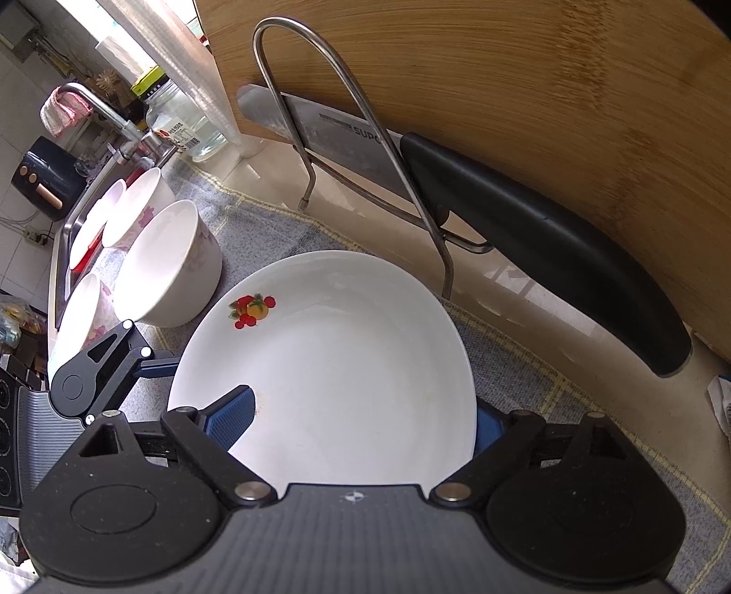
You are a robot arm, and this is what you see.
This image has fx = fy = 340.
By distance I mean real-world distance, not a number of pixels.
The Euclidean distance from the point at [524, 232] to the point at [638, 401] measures 10.6 cm.
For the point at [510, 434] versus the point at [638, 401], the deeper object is the point at [638, 401].
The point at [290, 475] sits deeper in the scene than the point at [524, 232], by 6.9 cm.
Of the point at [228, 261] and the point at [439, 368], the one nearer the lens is the point at [439, 368].
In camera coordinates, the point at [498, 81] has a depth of 8.6 cm.
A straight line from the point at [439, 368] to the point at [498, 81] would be 11.4 cm long.
